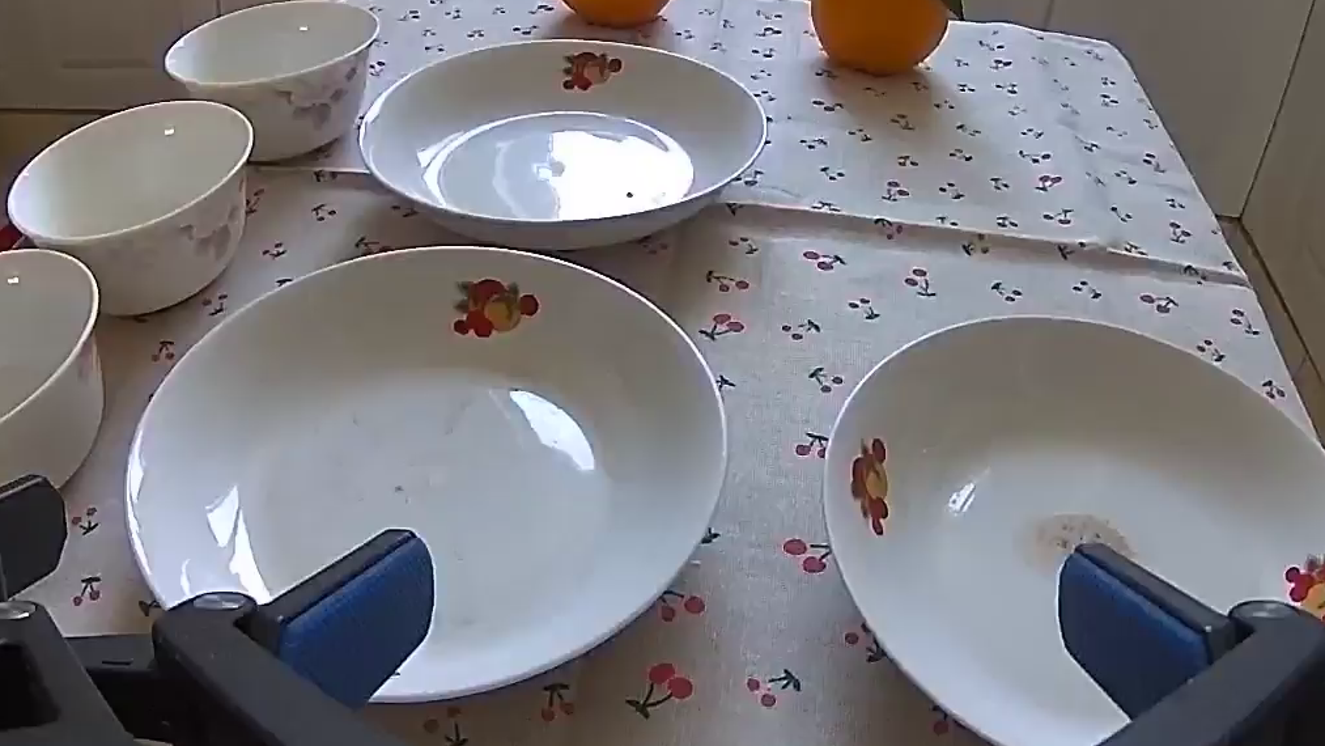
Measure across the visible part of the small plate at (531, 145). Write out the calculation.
Real size ≈ 17.7 cm
Edges: (361, 135), (758, 156)
Size in pixels = √((758 − 361)² + (156 − 135)²) = 398 px
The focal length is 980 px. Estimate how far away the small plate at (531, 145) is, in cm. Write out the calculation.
Distance from the camera = focal length × real size / size in pixels = 980 × 17.7 / 398 = 43.6 cm
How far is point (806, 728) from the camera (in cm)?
24.0
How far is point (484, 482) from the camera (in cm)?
29.1
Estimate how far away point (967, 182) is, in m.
0.476
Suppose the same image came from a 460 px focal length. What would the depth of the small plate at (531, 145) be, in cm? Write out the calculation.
Distance from the camera = focal length × real size / size in pixels = 460 × 17.7 / 398 = 20.5 cm
